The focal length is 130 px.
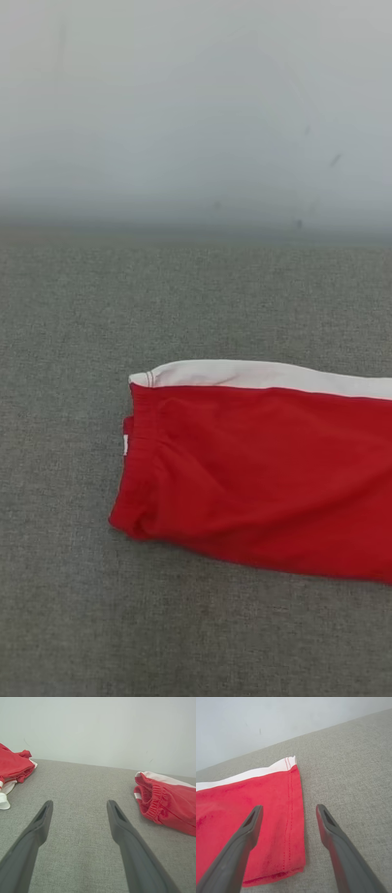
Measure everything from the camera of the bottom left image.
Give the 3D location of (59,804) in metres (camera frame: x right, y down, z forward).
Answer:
(-0.075, 0.019, 0.251)

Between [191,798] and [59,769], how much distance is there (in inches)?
12.67

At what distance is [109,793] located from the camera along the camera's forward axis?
1.008ft

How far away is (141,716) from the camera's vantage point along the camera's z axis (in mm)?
555

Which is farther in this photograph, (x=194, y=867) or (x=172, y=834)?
(x=172, y=834)

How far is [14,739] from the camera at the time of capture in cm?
57.0

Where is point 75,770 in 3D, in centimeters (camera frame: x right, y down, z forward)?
(-6.6, -7.4, 39.5)

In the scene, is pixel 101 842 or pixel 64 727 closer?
pixel 101 842

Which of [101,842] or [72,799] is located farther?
[72,799]

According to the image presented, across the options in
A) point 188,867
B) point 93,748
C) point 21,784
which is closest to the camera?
point 188,867

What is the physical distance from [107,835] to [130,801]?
0.108 metres

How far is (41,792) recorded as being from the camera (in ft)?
0.894

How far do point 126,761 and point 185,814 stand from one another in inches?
17.98

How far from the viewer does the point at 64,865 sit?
168mm

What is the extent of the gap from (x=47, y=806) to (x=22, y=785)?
0.240 m

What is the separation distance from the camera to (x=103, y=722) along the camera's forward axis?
0.560m

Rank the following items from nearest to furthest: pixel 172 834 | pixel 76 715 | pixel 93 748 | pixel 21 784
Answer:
pixel 172 834 → pixel 21 784 → pixel 76 715 → pixel 93 748

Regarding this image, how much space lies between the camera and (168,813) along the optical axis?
9.05 inches

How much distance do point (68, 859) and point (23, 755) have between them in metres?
0.335

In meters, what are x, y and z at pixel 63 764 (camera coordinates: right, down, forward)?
(-0.114, -0.102, 0.433)

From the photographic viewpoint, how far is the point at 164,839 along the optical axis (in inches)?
8.96

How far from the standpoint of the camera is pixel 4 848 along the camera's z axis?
0.550ft

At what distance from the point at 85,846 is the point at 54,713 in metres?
0.560
